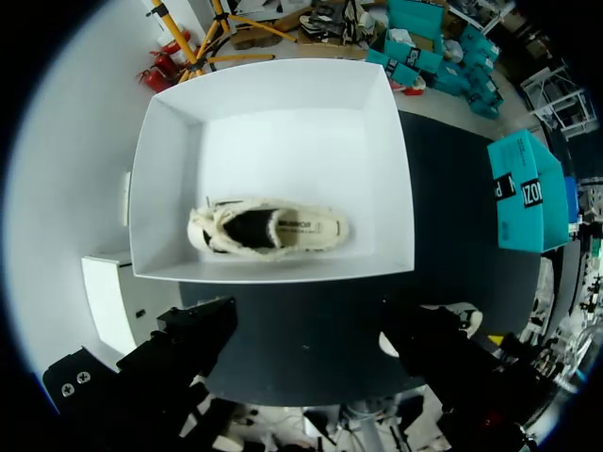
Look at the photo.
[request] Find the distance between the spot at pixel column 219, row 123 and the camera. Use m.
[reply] 0.337 metres
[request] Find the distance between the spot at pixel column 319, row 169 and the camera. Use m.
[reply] 0.339 metres
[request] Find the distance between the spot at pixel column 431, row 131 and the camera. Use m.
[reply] 0.345 metres
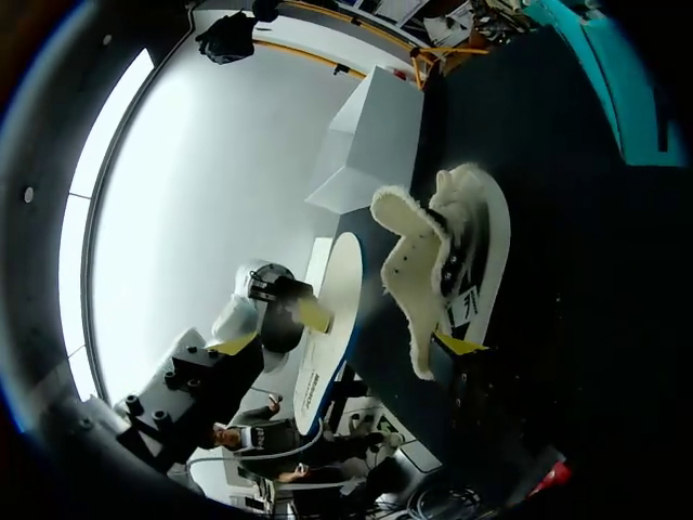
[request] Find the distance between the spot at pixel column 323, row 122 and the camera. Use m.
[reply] 1.516 metres
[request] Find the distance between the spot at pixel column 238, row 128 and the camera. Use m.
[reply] 1.328 metres
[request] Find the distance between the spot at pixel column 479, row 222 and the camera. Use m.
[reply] 0.205 metres
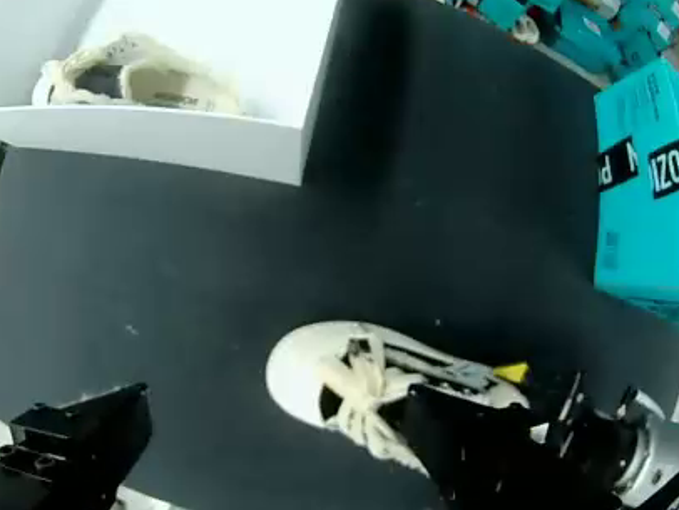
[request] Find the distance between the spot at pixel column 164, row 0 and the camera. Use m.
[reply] 0.319 metres
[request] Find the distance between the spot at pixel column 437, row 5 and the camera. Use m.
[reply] 0.367 metres
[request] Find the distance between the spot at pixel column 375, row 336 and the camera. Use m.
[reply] 0.286 metres
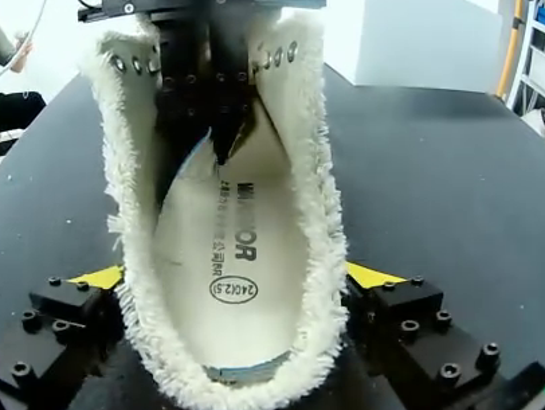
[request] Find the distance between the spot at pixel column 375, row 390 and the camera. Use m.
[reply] 0.093 metres
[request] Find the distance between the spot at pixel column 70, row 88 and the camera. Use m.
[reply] 0.293 metres
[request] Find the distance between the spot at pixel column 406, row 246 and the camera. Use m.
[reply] 0.146 metres
